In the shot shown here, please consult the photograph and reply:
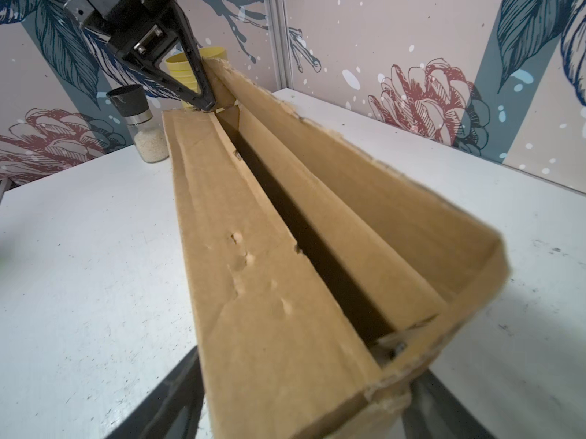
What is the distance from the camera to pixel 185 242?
11.3 centimetres

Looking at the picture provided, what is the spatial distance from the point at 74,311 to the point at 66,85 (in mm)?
508

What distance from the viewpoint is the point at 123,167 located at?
0.533 meters

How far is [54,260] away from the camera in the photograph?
1.188 ft

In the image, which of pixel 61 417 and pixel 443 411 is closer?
pixel 443 411

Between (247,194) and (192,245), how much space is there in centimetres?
4.1

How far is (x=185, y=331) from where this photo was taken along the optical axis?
0.260 meters

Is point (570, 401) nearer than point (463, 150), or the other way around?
point (570, 401)

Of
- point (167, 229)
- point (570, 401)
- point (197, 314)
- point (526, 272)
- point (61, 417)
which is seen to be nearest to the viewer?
point (197, 314)

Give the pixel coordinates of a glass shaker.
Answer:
(143, 125)

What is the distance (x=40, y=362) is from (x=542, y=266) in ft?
1.730

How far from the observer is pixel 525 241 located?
27.7cm

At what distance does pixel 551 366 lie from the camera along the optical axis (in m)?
0.194

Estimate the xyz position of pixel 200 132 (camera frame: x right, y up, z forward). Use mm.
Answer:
(-80, 71, 216)

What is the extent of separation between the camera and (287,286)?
0.094 m

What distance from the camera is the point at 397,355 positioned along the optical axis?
75 mm

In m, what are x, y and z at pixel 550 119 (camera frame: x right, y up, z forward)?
(0.372, 0.135, 0.341)

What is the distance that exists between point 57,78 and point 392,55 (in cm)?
70.3
